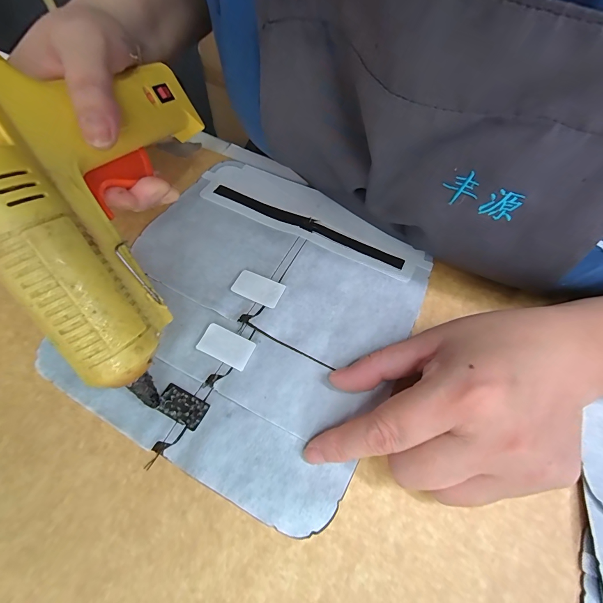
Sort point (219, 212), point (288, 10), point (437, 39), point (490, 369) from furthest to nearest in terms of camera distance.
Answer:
point (219, 212) → point (288, 10) → point (490, 369) → point (437, 39)

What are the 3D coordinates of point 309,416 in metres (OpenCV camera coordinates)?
(0.005, 0.066, 0.185)

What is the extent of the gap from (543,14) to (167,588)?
0.264 metres

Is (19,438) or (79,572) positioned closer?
(79,572)

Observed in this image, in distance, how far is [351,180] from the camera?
20.2 cm

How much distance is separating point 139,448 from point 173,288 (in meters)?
0.098

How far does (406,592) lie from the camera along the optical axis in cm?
15.1

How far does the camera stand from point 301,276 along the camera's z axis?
0.226 meters

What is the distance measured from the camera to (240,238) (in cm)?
24.1

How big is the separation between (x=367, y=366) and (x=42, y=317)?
0.518 ft

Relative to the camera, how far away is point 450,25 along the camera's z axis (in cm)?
11.2

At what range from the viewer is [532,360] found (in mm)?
148

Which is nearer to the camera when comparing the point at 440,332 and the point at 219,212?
the point at 440,332

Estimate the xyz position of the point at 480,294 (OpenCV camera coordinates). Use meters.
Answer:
(0.127, -0.005, 0.229)

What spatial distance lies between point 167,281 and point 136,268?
0.045 metres

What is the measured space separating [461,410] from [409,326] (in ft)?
0.266

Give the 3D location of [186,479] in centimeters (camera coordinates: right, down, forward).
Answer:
(-6.0, 9.3, 17.0)

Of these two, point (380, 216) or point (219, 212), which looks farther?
point (219, 212)

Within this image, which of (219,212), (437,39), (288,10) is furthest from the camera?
(219,212)

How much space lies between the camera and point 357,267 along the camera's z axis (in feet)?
0.764

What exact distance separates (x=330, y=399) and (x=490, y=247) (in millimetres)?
126

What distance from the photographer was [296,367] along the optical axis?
0.199 m

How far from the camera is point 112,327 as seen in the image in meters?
0.150
